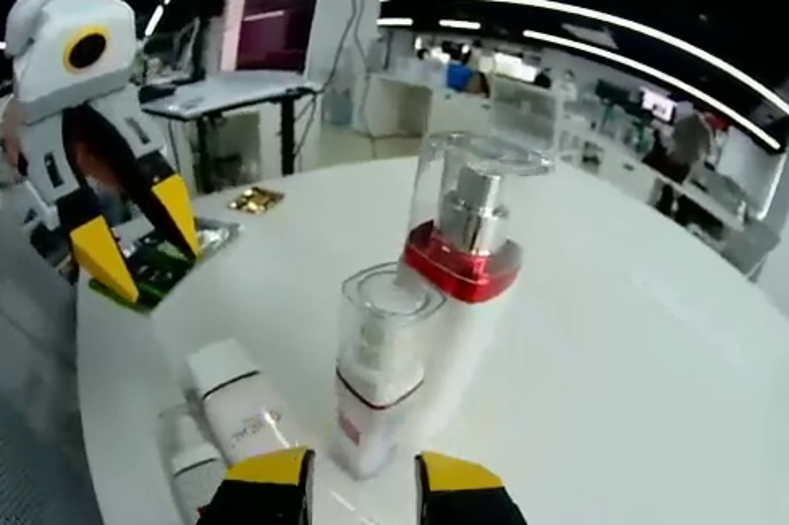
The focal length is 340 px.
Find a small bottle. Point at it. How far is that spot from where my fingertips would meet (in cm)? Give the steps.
Where the fingertips would meet: pixel (396, 435), depth ~ 12.8 cm
Small bottle: pixel (388, 312), depth ~ 10.1 cm
Ahead = object depth - fingertip depth = 10.1 - 12.8 = -2.7 cm
Right of the fingertips ~ -0.5 cm
Down from the fingertips ~ -5.0 cm
Distance = sqrt(ahead**2 + right**2 + down**2) = sqrt((-2.7)**2 + (-0.5)**2 + (-5.0)**2) = 5.7 cm
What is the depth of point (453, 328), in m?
0.121
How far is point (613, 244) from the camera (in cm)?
45.5
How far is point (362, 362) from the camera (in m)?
0.116
